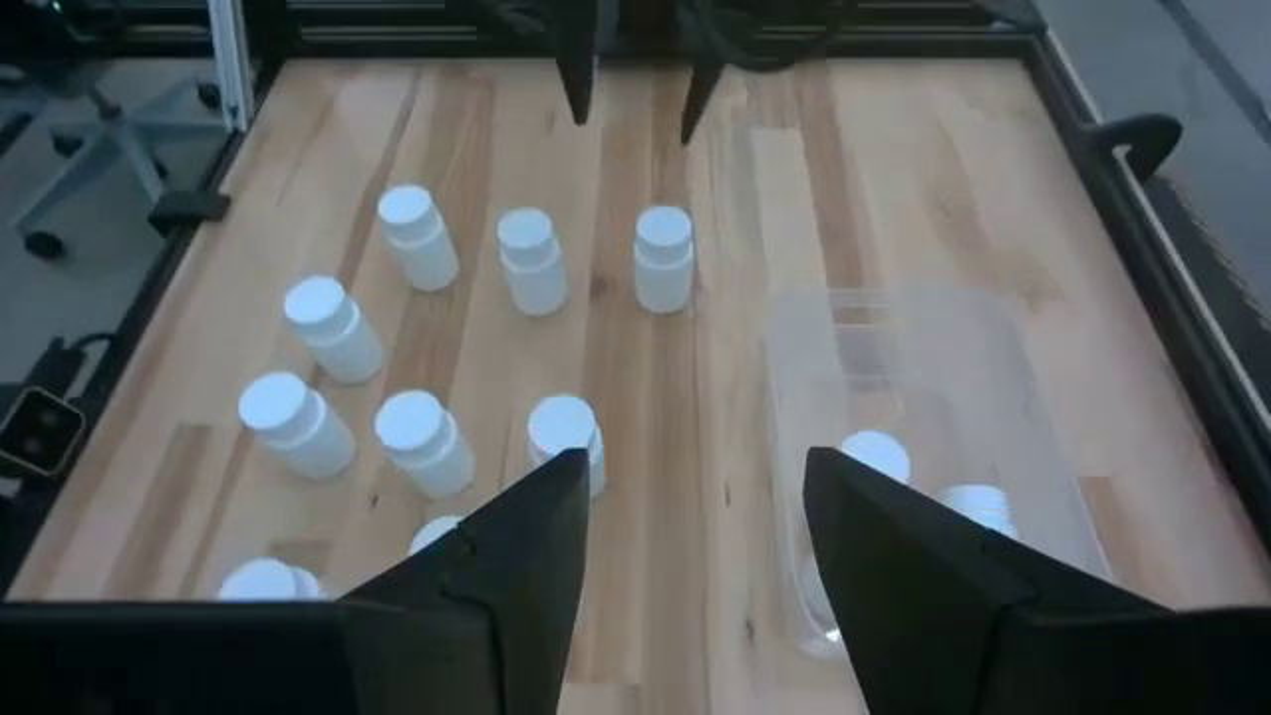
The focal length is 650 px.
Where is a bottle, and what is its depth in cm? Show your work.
Position in the image: (324, 314)
Opposite edges: (300, 282), (369, 376)
Apparent size = sqrt((369 - 300)^2 + (376 - 282)^2) = 117 px
Actual size: about 7.5 cm
Distance = focal length * actual size / apparent size = 650 * 7.5 / 117 = 41.7 cm
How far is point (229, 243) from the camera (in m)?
0.507
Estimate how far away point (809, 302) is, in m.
0.467
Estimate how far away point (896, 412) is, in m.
0.419
